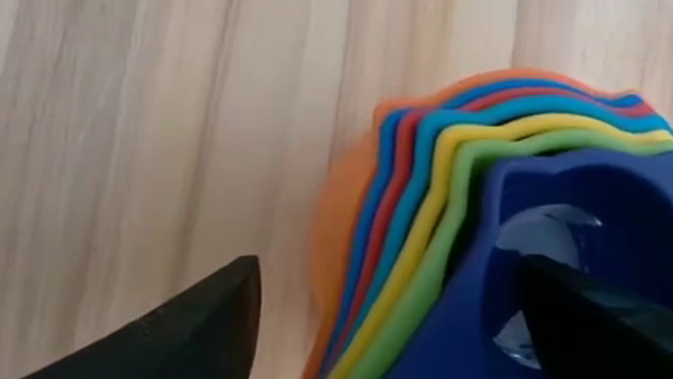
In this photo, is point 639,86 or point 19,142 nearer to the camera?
point 19,142

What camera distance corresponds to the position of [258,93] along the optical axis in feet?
0.474

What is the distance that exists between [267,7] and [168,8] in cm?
2.7

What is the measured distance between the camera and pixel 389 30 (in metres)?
0.154

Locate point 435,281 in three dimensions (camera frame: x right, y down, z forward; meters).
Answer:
(0.018, 0.016, 0.091)

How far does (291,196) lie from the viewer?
14.8cm

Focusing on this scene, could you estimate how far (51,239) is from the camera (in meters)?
0.132

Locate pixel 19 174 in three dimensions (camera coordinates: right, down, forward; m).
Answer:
(-0.079, -0.004, 0.129)

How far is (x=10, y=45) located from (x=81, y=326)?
0.073 metres

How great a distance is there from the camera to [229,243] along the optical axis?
0.144 m

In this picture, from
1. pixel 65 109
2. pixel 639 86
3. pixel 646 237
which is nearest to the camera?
pixel 646 237

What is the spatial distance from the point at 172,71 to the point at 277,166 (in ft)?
0.124

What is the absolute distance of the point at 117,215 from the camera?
136 millimetres

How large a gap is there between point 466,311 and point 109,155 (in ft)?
0.323

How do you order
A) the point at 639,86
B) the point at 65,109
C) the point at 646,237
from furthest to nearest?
1. the point at 639,86
2. the point at 65,109
3. the point at 646,237

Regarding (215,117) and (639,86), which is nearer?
(215,117)

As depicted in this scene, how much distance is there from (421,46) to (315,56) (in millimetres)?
34

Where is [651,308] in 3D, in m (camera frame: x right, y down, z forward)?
(0.050, 0.019, 0.079)

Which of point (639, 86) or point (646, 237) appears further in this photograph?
point (639, 86)

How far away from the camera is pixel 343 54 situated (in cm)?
15.1

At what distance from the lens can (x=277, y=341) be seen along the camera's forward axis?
0.148 metres

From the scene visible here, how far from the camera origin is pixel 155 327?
0.071 meters

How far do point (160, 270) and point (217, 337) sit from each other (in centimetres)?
6.8
